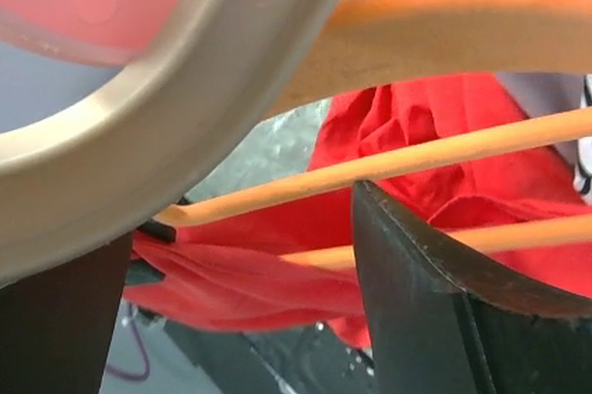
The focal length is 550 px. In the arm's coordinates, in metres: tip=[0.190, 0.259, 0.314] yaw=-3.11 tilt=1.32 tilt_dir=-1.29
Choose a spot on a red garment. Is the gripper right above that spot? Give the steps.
Red garment: pixel (226, 282)
Spot straight below the gripper: (547, 265)
Gap right in the image ≈ -0.044 m
Gap up in the image ≈ -0.020 m
Image right, in the arm's axes = (cos(yaw), sin(yaw)) = (cos(-3.11), sin(-3.11)) = (-1.000, -0.032)
Image up, in the arm's axes = (-sin(yaw), cos(yaw)) = (0.032, -1.000)
Move = gap right × image right + gap up × image up = -0.044 × (-1.000, -0.032) + (-0.020) × (0.032, -1.000) = (0.043, 0.021) m
Goal = tip + move = (0.190, 0.259) + (0.043, 0.021) = (0.233, 0.280) m
Distance to move = √(0.043² + 0.021²) = 0.048 m
Lined up (within 0.02 m)? 0.048 ≥ 0.02, so no
